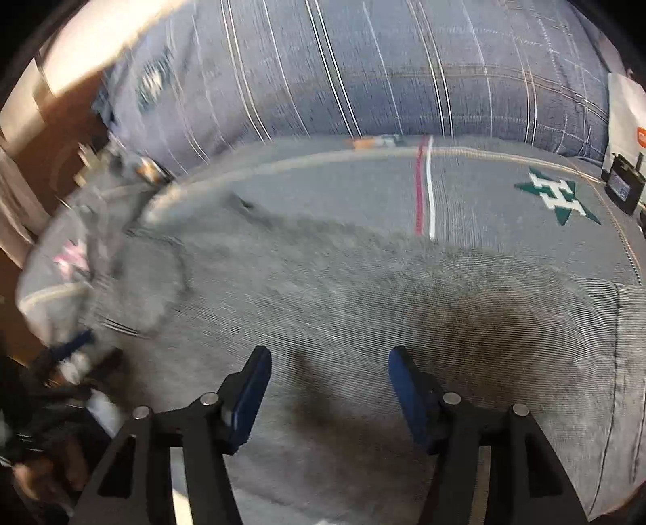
Estimate how far from the lens the spot at pixel (470, 105) is. (in centimetres)
approx. 24.7 centimetres
Measure the spot at pixel (414, 101) to the spot at pixel (240, 90), straight line. (in centimetres)
approx. 27.6 centimetres
The spot at pixel (423, 101) is it farther from camera than the spot at pixel (315, 123)? Return a boolean.
false
Camera-to-spot at pixel (454, 85) range (centimetres)?
approx. 23.3 centimetres
